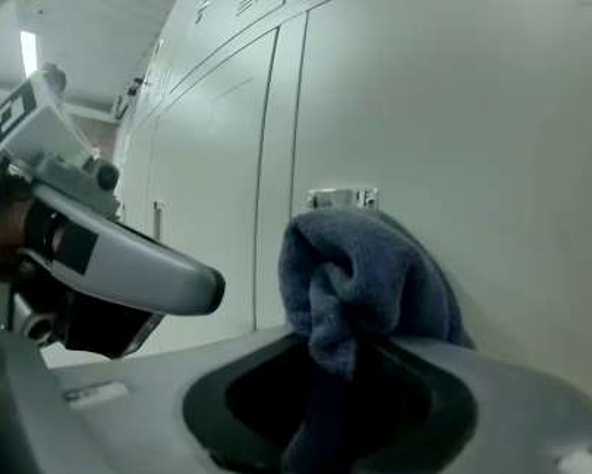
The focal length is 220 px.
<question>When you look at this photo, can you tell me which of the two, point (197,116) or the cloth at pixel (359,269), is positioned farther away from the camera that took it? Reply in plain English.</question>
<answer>Point (197,116) lies farther out.</answer>
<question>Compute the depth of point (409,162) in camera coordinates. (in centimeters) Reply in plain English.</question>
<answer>About 8.9 cm.</answer>
